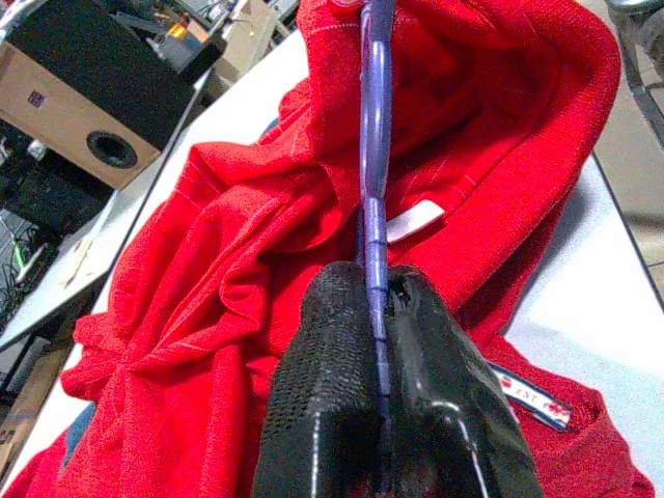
<question>Looking at this photo, what's the depth of the surface at (x=605, y=246)? Tell me briefly.</question>
<answer>193 mm, roughly.</answer>
<question>quick check: the surface at (x=267, y=435) or the surface at (x=248, y=195) closer to cam? Tell me briefly.</question>
<answer>The surface at (x=267, y=435) is nearer the lens.</answer>
<question>Of the surface at (x=252, y=225) and the surface at (x=344, y=293), which lies nearer to the camera? Tell me briefly.</question>
<answer>The surface at (x=344, y=293) is in front.</answer>
<question>Is the surface at (x=157, y=192) nearer the camera than the surface at (x=180, y=134), or is it the reverse? Tell me briefly.</question>
<answer>That's the surface at (x=157, y=192).</answer>
